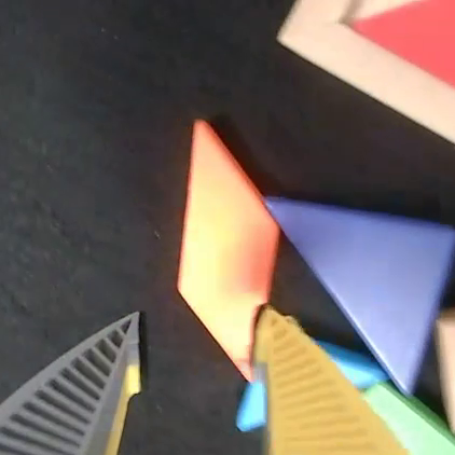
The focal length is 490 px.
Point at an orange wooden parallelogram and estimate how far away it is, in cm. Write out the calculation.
Position in the image: (226, 242)
Edge pixels: (181, 246), (276, 255)
Size in the image = sqrt((276 - 181)^2 + (255 - 246)^2) = 95 px
Physical size: about 2.6 cm
Distance = focal length * physical size / size in the image = 490 * 2.6 / 95 = 13.4 cm
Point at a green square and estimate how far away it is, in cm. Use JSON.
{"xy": [428, 441], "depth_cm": 13.7}
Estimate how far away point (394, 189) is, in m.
0.121
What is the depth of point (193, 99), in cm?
12.1
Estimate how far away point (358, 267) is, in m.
0.127
